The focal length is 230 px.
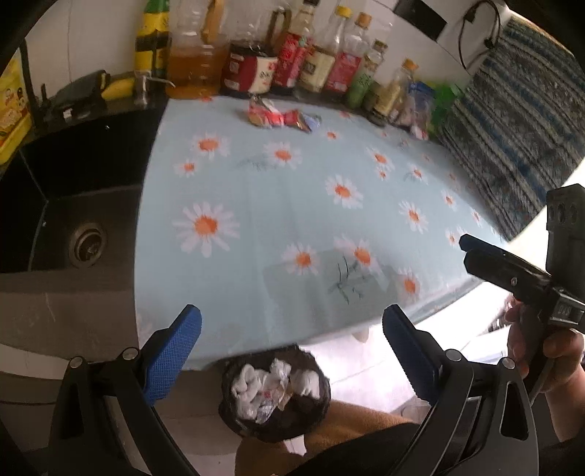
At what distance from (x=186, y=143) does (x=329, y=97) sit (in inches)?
14.49

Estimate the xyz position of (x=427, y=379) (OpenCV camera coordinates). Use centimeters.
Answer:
(5.0, 5.0, 6.2)

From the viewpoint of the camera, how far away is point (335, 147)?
0.355 metres

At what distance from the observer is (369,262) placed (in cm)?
25.1

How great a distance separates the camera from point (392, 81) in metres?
0.382

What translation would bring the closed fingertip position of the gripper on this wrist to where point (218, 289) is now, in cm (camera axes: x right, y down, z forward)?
(-6.5, 0.4, 5.5)

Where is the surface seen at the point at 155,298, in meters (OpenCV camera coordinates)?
(-0.118, 0.046, 0.162)

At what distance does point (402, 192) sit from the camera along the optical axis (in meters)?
0.351

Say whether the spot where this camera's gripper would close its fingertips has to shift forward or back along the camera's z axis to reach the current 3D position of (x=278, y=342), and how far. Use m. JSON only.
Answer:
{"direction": "forward", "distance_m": 0.049}

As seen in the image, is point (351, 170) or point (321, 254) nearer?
point (321, 254)

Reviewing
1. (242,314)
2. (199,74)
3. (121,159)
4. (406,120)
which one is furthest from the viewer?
(406,120)

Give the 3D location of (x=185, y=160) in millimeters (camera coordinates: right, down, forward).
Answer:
(-136, -106, 247)

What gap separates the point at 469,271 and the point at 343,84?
49.8 cm

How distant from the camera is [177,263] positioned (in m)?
0.185

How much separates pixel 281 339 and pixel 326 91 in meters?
0.513

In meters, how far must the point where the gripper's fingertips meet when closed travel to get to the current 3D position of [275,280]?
0.078

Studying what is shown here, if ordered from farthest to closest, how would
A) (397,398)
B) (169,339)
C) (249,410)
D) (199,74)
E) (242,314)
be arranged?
(397,398)
(249,410)
(199,74)
(242,314)
(169,339)

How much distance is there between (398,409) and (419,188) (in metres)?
1.266

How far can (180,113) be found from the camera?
29.3cm

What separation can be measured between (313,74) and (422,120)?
0.374m

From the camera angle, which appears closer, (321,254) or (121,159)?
(321,254)

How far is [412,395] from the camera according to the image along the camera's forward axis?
101.0 centimetres

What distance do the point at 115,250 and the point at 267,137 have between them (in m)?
0.354

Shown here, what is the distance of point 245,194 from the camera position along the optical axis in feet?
0.807

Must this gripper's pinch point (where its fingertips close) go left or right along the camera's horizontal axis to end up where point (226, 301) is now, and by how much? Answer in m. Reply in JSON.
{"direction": "left", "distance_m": 0.057}

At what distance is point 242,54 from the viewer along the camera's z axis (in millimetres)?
282

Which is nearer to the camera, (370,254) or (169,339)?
(169,339)
